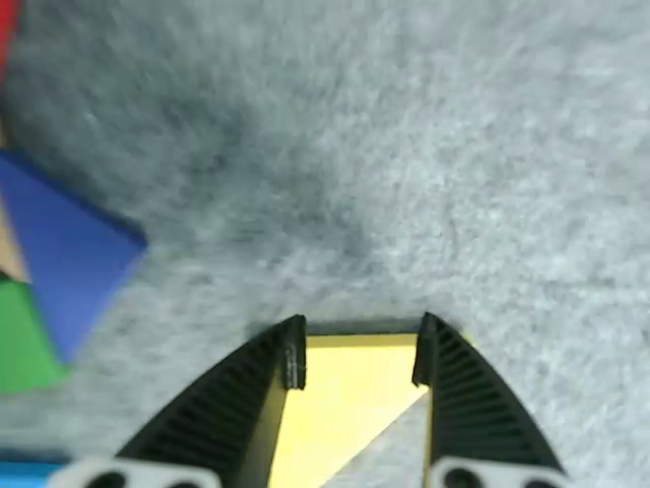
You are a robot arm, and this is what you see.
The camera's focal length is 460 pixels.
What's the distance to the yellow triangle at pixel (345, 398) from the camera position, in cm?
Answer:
Approximately 15.6 cm.
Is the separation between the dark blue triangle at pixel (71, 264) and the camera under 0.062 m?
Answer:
No.
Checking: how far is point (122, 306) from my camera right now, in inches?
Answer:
Approximately 5.9 in.
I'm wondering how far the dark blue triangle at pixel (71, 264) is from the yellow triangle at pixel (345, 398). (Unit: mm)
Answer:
Approximately 95 mm.
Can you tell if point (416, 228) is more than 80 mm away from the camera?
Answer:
Yes.
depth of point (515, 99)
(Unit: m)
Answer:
Approximately 0.134 m.
